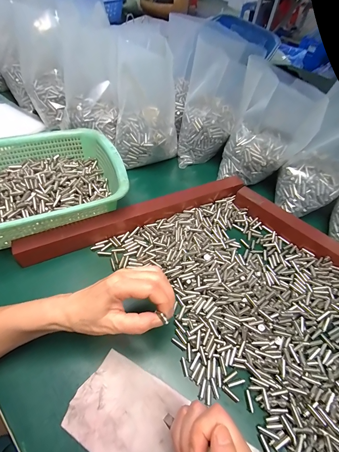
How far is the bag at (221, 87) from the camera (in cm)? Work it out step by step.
Edge pixels: (238, 35), (179, 167)
Actual span ≈ 30.2 cm
Span in the image = √((238 - 179)² + (167 - 35)²) = 145 px
Focal length ≈ 240 px
Depth = focal length · actual span / span in the image = 240 · 30.2 / 145 = 50.0 cm
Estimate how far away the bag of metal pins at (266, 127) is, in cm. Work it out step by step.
Edge pixels: (278, 67), (246, 185)
Actual span ≈ 22.7 cm
Span in the image = √((278 - 246)² + (185 - 67)²) = 122 px
Depth = focal length · actual span / span in the image = 240 · 22.7 / 122 = 44.7 cm
